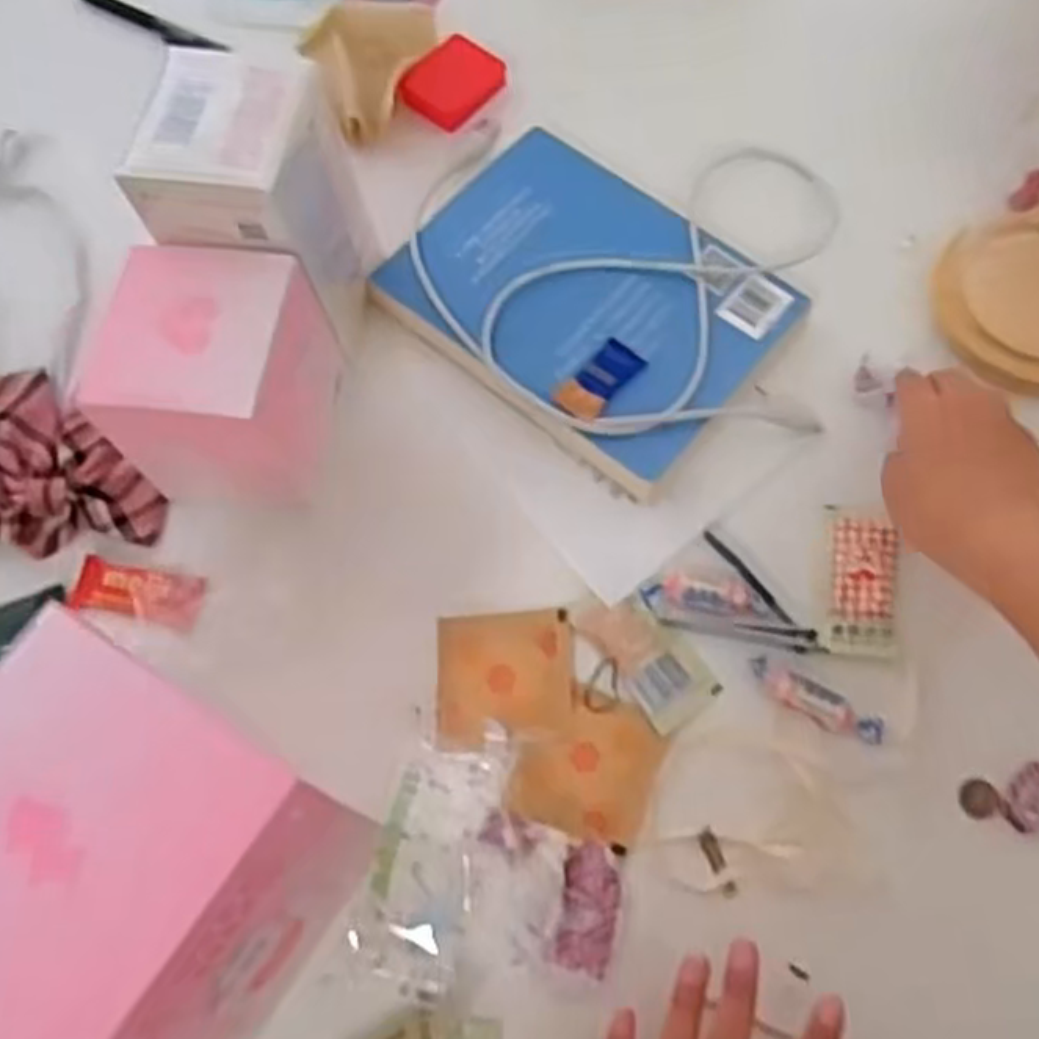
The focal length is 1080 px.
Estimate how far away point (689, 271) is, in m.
0.61
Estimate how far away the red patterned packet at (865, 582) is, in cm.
55.4
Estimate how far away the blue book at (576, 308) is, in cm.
61.9
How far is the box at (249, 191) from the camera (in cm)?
56.2
